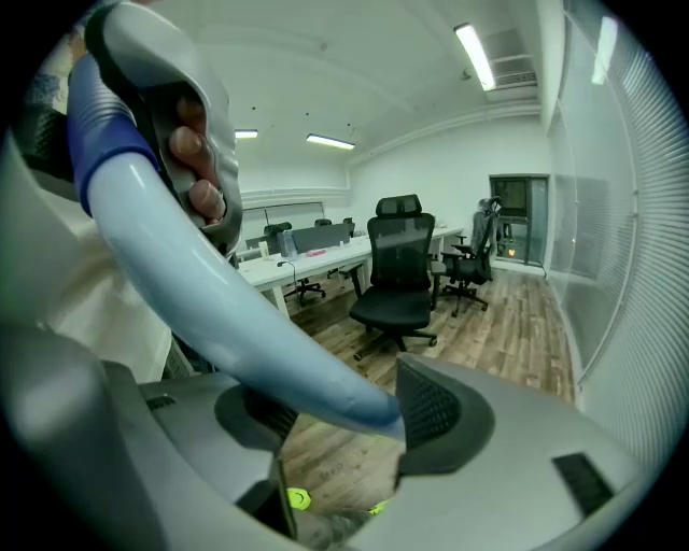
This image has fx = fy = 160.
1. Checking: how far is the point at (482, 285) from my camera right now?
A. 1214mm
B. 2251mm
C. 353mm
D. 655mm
B. 2251mm
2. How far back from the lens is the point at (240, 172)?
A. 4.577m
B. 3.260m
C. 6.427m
B. 3.260m
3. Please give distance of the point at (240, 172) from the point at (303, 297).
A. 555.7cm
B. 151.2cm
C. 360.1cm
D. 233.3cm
C. 360.1cm
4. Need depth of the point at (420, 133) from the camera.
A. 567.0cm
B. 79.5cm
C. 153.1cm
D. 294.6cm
D. 294.6cm
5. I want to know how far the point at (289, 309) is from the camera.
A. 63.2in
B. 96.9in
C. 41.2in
B. 96.9in
